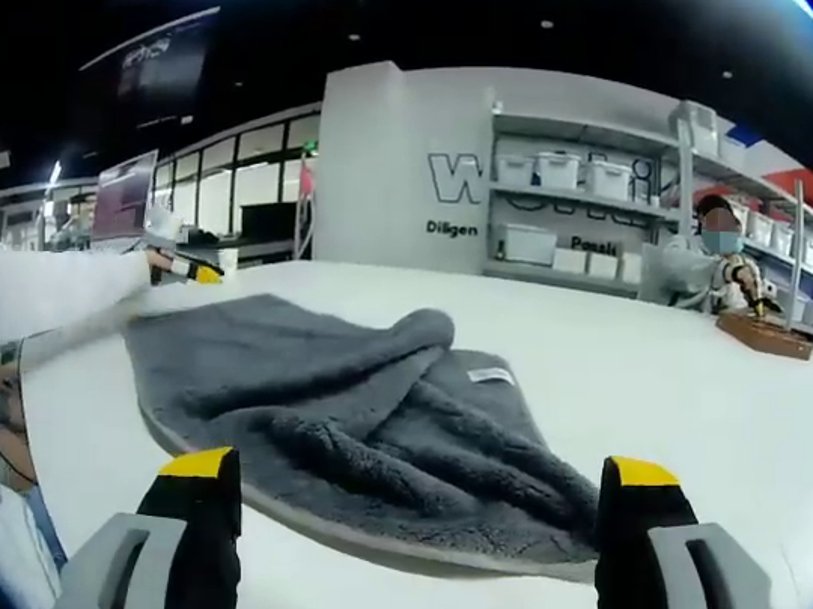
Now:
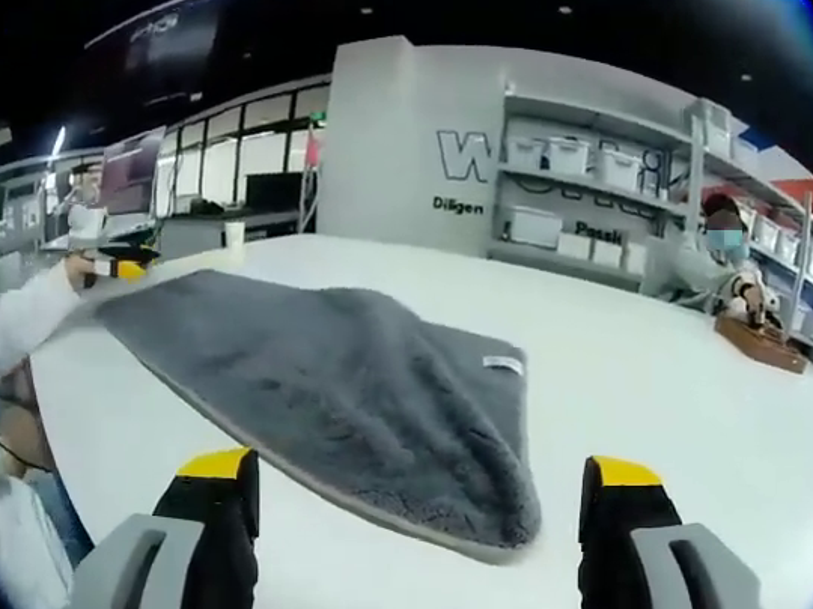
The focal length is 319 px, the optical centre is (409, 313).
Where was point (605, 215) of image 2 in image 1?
[599, 228]
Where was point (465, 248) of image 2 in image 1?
[462, 269]
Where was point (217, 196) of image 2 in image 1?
[213, 226]
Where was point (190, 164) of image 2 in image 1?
[186, 196]
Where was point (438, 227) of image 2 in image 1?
[433, 251]
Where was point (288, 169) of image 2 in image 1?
[282, 199]
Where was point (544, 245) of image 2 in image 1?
[539, 262]
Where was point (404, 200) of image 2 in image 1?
[398, 226]
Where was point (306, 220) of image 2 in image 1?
[302, 248]
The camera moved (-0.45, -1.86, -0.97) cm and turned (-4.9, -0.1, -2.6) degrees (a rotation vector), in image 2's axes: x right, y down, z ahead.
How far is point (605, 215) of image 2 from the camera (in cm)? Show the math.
Match in image 1: (599, 228)
Lens distortion: too large to triangulate
Depth ≈ 227.3 cm
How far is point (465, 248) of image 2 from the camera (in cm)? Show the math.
Match in image 1: (462, 269)
Lens distortion: small
With the camera's turn undone = (462, 269) rotated by (4.9, 0.1, 2.6) degrees = (466, 243)
Shift in y = 243 - 248 = -5 px, too small to triangulate
Depth ≈ 279.7 cm
